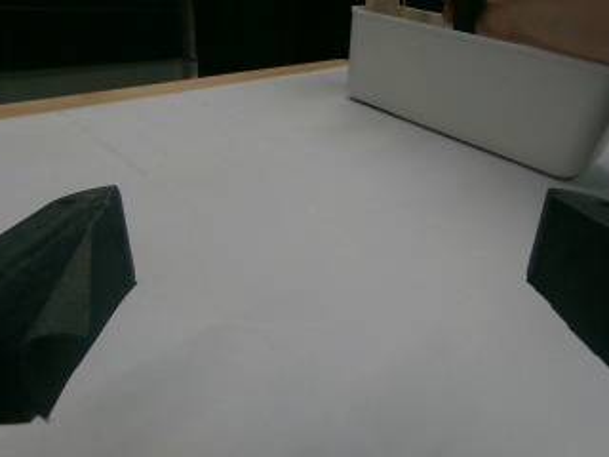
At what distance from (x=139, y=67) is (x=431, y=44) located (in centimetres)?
166.5

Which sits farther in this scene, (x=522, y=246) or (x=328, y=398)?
(x=522, y=246)

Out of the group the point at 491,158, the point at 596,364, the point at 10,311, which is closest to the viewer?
the point at 10,311

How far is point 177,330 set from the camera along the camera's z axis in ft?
0.583

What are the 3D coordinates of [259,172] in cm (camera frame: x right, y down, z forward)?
(-3.3, -4.2, 30.9)

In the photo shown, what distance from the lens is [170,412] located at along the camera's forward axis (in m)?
0.147

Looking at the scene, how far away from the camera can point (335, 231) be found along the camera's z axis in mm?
253

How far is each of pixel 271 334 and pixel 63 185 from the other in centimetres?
18.0

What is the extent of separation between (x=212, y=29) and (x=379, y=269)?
178.3 centimetres

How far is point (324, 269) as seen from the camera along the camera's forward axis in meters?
0.221

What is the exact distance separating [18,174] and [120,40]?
1639 millimetres

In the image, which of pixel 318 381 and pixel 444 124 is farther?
pixel 444 124

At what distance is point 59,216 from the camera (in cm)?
7.3

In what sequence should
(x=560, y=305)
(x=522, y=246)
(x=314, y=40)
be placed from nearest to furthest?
(x=560, y=305), (x=522, y=246), (x=314, y=40)

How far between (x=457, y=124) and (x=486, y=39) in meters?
0.078

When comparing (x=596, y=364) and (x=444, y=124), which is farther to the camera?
(x=444, y=124)

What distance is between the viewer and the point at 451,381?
16.9 centimetres

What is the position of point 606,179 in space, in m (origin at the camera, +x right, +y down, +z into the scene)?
(0.273, -0.044, 0.366)

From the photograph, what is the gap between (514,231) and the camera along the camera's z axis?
10.81 inches

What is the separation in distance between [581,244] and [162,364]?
14.7 centimetres

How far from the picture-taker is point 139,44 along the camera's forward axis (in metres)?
1.700

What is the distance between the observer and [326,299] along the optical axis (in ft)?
0.663

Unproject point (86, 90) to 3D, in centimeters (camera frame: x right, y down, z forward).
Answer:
(-85.8, -54.4, 162.5)
